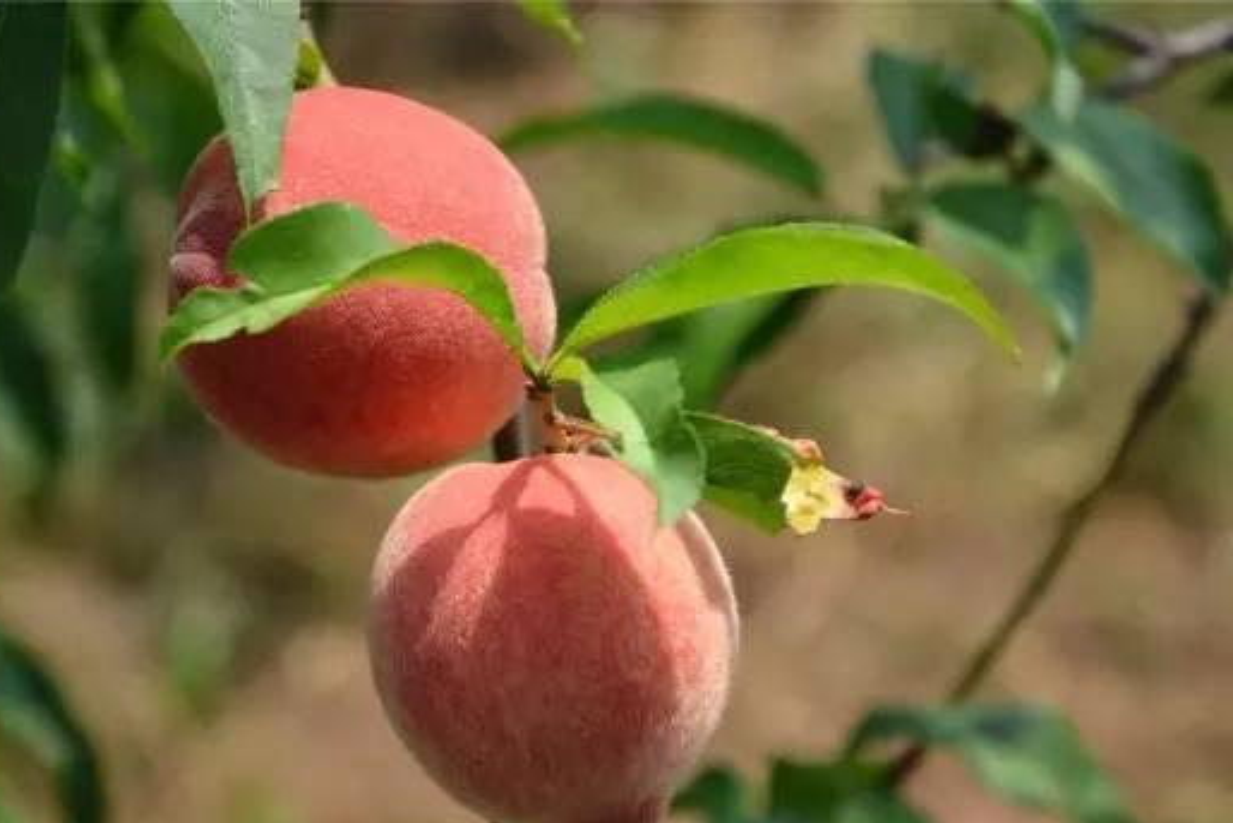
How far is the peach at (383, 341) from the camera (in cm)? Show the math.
Edges: (361, 88), (361, 479)
Real size ≈ 6.2 cm
Apparent size = 479 − 88 = 391 px
Focal length ≈ 6290 px
Depth = focal length × real size ÷ apparent size = 6290 × 6.2 ÷ 391 = 99.7 cm
